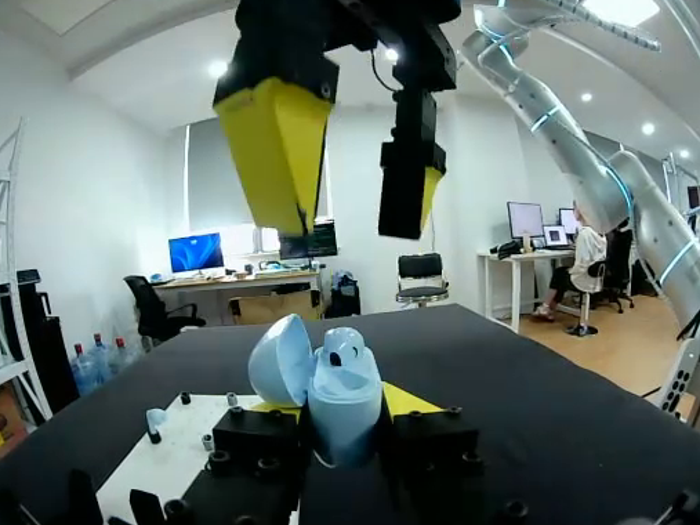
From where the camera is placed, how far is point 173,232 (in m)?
2.773

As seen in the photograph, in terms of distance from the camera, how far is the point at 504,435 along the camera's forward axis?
0.186 m

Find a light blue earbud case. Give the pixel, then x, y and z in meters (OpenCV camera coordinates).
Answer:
(332, 399), at (-0.005, 0.043, 0.084)

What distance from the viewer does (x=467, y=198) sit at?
2617mm

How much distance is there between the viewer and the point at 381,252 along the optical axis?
9.212ft

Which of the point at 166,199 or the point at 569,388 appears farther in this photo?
the point at 166,199

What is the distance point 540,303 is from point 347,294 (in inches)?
85.45

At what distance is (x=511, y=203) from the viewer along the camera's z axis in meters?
2.392

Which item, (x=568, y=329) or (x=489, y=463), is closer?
(x=489, y=463)

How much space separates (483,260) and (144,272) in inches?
130.67

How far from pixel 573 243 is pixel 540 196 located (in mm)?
641

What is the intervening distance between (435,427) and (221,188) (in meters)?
3.146

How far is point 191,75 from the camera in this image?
1788 mm

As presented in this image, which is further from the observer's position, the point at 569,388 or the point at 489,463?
the point at 569,388

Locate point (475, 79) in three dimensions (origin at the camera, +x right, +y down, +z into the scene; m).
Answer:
(1.235, -1.806, 2.252)

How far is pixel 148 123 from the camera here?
2313mm

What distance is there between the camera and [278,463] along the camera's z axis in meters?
0.063

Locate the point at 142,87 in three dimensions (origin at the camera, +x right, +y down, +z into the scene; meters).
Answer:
(-1.758, -1.535, 1.685)
